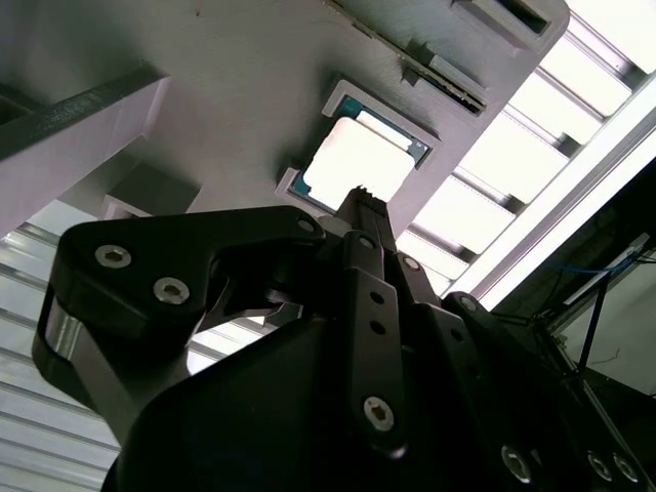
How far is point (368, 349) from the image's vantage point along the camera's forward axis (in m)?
0.08

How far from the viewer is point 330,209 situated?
0.21 meters

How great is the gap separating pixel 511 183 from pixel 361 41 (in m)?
0.11

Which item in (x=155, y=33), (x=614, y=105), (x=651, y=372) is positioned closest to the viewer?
(x=155, y=33)

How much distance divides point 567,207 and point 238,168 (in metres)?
0.18

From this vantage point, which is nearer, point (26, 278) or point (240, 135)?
point (240, 135)

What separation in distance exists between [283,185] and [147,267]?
0.419 feet

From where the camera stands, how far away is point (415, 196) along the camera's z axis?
0.21 metres

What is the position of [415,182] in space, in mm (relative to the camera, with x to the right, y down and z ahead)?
(46, -32, 210)

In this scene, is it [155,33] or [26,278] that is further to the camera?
[26,278]

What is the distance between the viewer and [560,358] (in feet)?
3.67

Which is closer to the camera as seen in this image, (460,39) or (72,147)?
(72,147)

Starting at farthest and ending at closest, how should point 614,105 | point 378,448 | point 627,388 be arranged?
point 627,388 > point 614,105 > point 378,448

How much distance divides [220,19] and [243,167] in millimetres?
66

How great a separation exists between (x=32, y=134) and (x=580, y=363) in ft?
4.01

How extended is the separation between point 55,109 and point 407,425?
0.13 m

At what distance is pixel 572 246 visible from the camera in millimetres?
1178

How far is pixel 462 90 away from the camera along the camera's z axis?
0.17 m

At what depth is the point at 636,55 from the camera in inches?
7.24

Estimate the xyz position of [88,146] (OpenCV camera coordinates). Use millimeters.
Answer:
(-82, -34, 139)

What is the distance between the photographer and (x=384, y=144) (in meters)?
0.18

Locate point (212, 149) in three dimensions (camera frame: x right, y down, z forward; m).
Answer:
(-0.057, -0.048, 0.200)

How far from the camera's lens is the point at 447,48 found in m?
0.18
